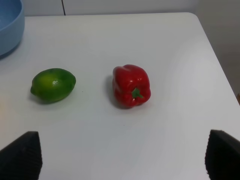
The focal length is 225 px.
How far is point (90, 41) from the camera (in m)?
0.58
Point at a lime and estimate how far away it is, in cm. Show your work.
Position in the image: (53, 85)
Edges: (39, 99), (66, 70)
Apparent size = sqrt((66 - 39)^2 + (99 - 70)^2) = 40 px
Real size: about 7.5 cm
Depth = focal length * real size / apparent size = 225 * 7.5 / 40 = 42.2 cm
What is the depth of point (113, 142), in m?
0.40
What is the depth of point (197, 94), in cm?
47.3
